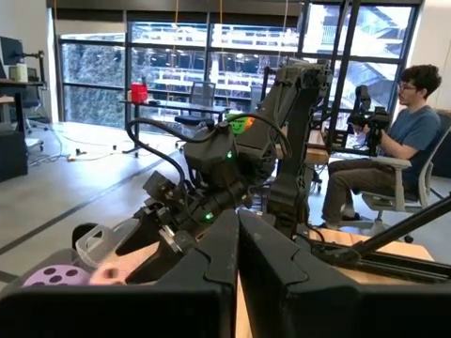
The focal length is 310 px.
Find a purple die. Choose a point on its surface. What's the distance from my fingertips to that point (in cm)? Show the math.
Where the fingertips would meet: pixel (240, 225), depth ≈ 11.0 cm
Purple die: pixel (56, 275), depth ≈ 44.5 cm
Ahead = object depth − fingertip depth = 44.5 − 11.0 = 33.5 cm
Right of the fingertips ≈ -23.9 cm
Down from the fingertips ≈ 13.4 cm
Distance = √(ahead² + right² + down²) = √(33.5² + (-23.9)² + 13.4²) = 43.3 cm
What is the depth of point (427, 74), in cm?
199.5
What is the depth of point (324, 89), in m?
0.623
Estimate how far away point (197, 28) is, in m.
4.595
